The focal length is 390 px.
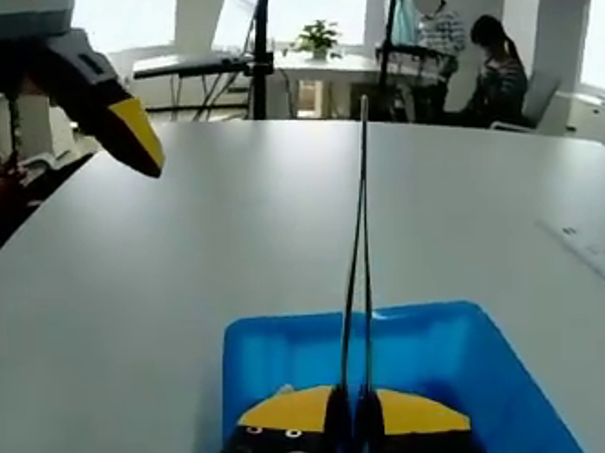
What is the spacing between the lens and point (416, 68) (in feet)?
6.774

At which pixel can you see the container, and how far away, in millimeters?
(481, 382), 157 millimeters

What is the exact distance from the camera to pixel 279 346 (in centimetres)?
16.5

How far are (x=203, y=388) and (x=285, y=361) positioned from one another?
5.7 centimetres

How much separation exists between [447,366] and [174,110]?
4.429 m

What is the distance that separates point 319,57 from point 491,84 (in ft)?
5.013

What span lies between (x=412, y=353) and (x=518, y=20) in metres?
4.512

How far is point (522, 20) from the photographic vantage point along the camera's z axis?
3.247m

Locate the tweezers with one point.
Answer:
[361, 246]

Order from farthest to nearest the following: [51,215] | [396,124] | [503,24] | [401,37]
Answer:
[503,24] → [401,37] → [396,124] → [51,215]

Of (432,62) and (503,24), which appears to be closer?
(432,62)

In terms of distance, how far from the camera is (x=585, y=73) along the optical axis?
3579mm

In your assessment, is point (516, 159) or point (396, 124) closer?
point (516, 159)

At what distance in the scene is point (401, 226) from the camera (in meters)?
0.357

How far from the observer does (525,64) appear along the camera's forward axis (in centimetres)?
333.3

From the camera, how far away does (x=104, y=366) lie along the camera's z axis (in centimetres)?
19.5

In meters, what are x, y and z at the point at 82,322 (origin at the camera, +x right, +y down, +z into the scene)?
(-0.150, 0.065, 0.225)

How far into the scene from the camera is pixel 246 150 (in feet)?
1.839

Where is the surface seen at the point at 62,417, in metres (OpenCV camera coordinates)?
(-0.132, 0.100, 0.158)
